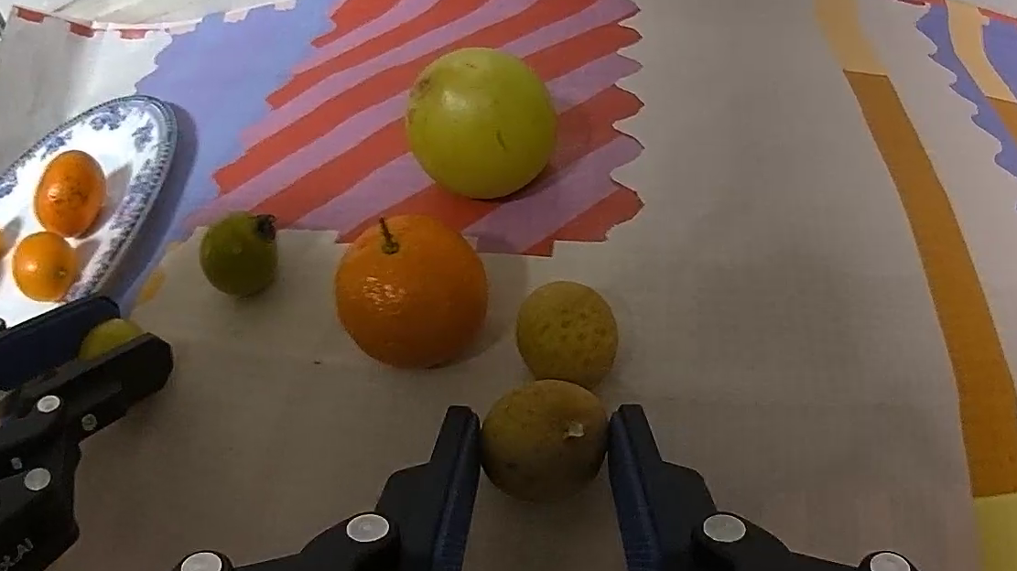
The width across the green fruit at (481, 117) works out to 4.7 cm.
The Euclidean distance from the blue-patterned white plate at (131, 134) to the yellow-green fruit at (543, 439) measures 28.4 cm.
